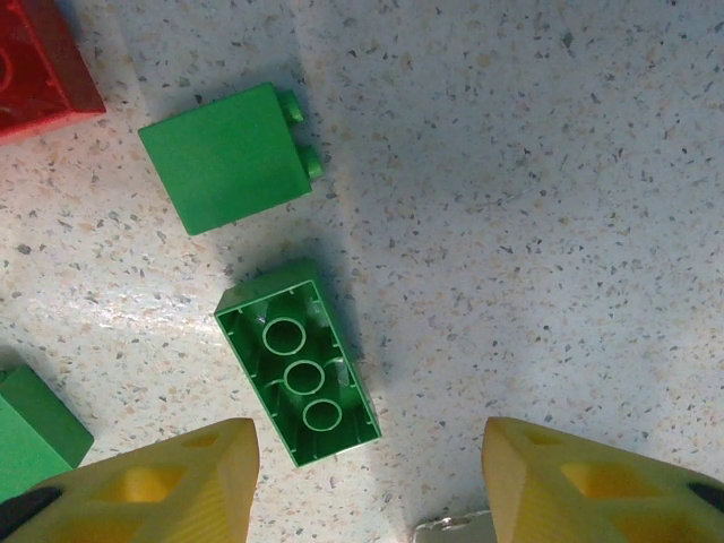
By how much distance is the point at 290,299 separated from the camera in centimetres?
14.5

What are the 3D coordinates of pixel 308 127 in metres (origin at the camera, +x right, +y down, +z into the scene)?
(-0.017, -0.046, 0.135)

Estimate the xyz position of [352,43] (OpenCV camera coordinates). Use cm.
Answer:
(-0.3, -6.8, 12.9)

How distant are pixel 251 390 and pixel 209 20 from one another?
12.2 cm

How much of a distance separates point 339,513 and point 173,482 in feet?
0.47

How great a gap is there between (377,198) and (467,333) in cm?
6.3

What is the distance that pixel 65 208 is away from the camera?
135mm

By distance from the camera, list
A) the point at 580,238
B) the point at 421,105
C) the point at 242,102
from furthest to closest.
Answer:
the point at 580,238 → the point at 421,105 → the point at 242,102

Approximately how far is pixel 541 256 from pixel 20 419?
184mm

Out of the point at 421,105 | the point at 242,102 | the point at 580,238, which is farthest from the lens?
the point at 580,238

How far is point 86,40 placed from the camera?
120 mm

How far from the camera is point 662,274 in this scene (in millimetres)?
169

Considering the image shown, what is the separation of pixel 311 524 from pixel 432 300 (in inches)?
4.49

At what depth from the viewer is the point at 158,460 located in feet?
0.23

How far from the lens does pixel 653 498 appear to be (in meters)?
0.06

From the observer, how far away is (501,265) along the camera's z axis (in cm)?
15.9

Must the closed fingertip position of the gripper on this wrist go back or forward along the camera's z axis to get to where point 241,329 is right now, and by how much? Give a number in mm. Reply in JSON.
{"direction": "forward", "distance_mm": 47}

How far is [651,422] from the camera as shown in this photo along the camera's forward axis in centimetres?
19.5

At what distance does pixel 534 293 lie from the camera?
16.5cm

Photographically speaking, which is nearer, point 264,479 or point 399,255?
point 399,255

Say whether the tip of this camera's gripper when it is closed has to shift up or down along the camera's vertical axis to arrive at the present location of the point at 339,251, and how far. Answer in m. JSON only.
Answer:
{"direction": "up", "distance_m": 0.043}

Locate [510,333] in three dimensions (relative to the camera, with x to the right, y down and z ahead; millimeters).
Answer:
(57, 22, 170)

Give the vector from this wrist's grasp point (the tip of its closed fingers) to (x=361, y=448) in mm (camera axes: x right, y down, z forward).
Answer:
(-2, 36, 87)

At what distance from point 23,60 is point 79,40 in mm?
23

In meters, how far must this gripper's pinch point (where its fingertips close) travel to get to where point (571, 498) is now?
0.04

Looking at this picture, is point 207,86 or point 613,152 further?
point 613,152

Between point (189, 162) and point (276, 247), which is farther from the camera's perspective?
point (276, 247)
